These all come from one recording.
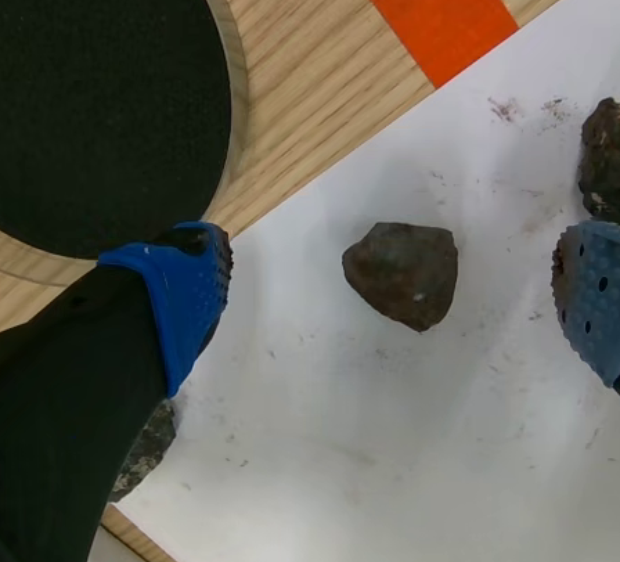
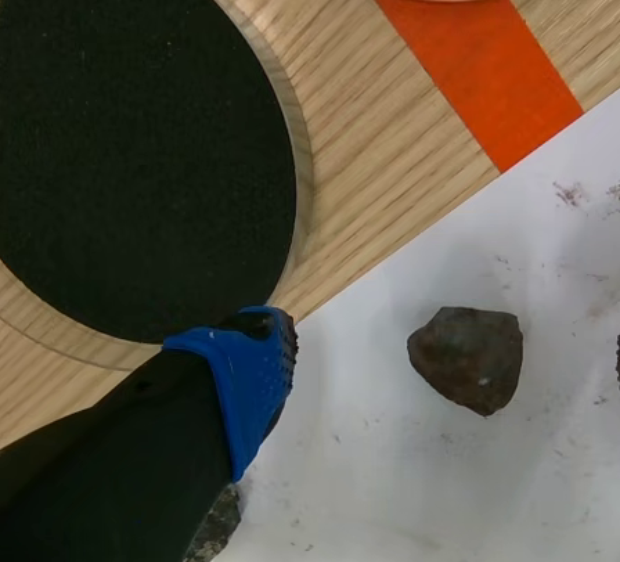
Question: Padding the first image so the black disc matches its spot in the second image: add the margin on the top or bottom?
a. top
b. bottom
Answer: a

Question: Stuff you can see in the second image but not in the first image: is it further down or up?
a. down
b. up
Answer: b

